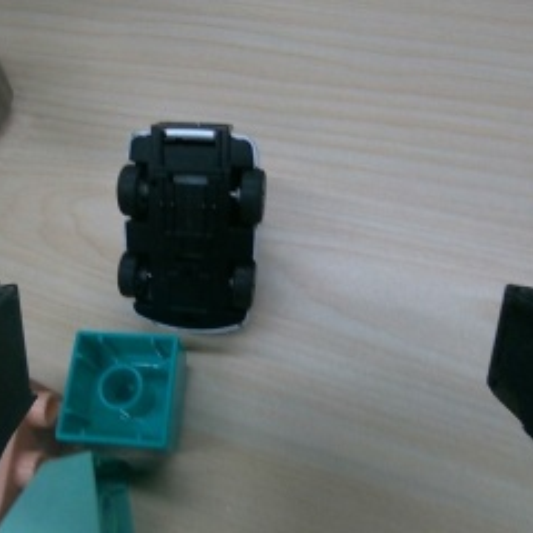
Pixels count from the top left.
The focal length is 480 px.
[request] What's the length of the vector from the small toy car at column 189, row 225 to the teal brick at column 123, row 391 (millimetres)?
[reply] 54 mm
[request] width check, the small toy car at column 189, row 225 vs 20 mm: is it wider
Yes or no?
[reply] yes
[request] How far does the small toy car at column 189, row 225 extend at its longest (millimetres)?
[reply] 64 mm
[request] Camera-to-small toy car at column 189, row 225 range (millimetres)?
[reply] 146 mm
